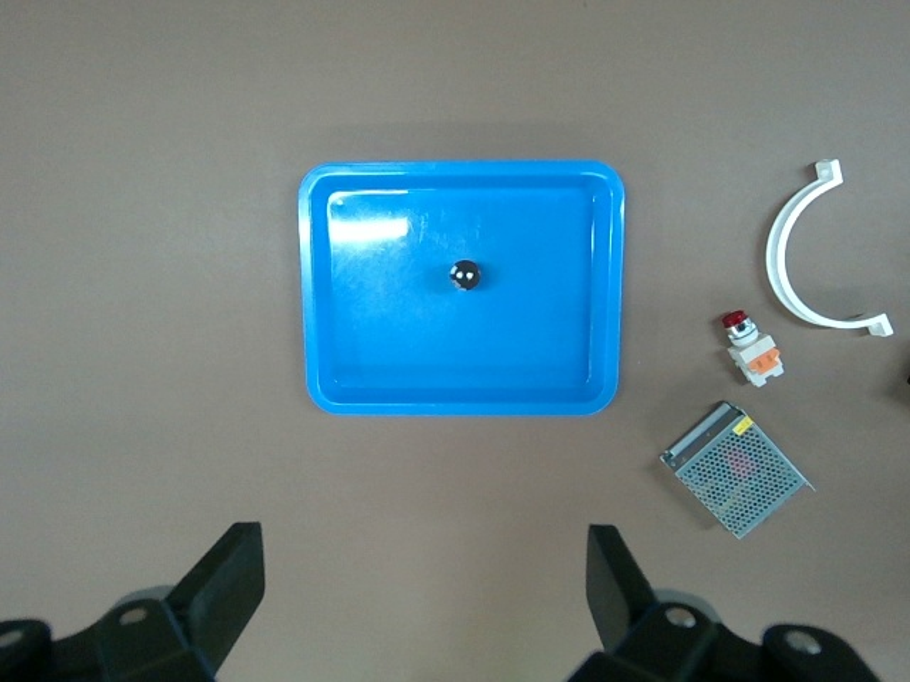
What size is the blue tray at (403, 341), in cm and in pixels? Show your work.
True span ≈ 33.5 cm
Edges: (302, 287), (620, 287)
Span in the image = 620 - 302 = 318 px
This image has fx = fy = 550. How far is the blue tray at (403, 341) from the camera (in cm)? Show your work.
Distance = focal length * true span / span in the image = 550 * 33.5 / 318 = 57.9 cm
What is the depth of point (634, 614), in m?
0.113
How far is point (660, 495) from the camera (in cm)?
63.9
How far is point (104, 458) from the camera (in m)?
0.639
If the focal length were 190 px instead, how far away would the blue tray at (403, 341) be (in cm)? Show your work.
Distance = focal length * true span / span in the image = 190 * 33.5 / 318 = 20.0 cm
